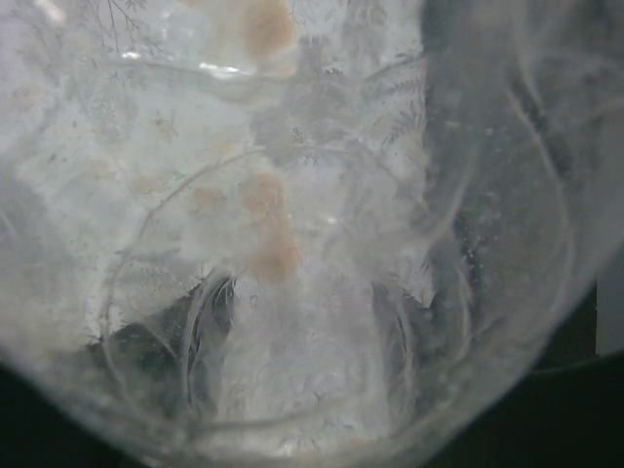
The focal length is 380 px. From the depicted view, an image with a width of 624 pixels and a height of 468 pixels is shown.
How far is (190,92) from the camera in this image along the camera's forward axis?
24.4 cm

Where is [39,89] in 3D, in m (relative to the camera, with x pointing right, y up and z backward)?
(-0.168, 0.094, -0.240)

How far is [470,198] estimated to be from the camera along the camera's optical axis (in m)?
0.243

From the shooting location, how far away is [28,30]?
0.237 m

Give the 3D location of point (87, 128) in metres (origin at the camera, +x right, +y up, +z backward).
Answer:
(-0.139, 0.070, -0.243)

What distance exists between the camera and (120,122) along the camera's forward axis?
0.243m

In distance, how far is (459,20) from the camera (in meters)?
0.244

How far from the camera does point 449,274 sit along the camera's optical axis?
0.805 ft

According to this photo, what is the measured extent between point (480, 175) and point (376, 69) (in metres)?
0.095

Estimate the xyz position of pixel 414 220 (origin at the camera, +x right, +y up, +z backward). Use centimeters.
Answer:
(7.1, 1.1, -24.4)

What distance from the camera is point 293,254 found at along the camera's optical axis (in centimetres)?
24.8

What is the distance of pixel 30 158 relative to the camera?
0.245 metres

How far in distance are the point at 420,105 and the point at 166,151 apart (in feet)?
0.548

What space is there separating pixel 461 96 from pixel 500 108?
1.05 inches

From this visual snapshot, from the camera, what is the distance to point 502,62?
0.788 ft

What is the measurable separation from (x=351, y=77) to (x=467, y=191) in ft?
0.341

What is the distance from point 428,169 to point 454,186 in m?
0.020

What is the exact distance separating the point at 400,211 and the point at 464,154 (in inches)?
2.14
